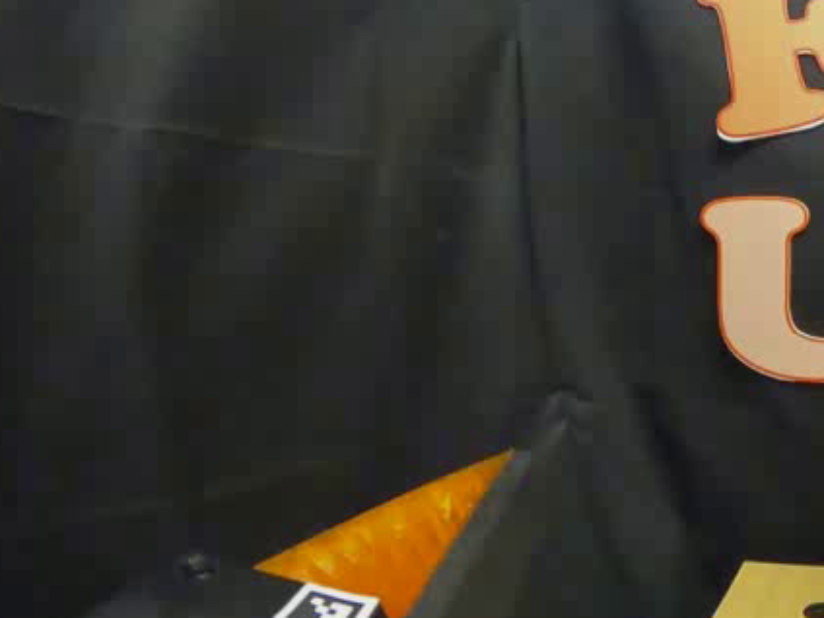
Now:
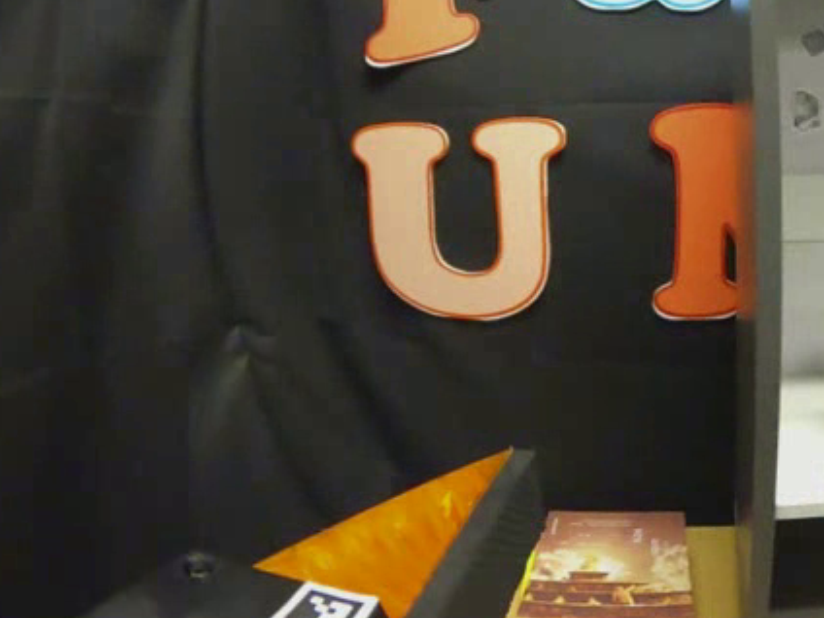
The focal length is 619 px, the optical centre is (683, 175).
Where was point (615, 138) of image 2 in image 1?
out of view
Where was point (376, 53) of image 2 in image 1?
[727, 127]
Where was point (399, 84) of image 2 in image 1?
[749, 158]
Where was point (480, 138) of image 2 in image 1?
out of view
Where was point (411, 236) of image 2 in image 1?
[763, 305]
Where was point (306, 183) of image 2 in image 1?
[641, 250]
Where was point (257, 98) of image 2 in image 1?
[587, 162]
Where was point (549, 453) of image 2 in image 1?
out of view
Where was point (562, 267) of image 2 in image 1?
out of view
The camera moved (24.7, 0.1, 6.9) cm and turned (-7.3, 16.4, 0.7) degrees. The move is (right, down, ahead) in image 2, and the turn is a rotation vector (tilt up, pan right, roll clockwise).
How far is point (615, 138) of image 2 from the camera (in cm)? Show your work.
In image 1: out of view, so can't triangulate
Estimated depth ≈ 79.8 cm
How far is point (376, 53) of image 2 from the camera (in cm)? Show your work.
In image 1: (727, 127)
Lens distortion: too large to triangulate
Estimated depth ≈ 81.3 cm
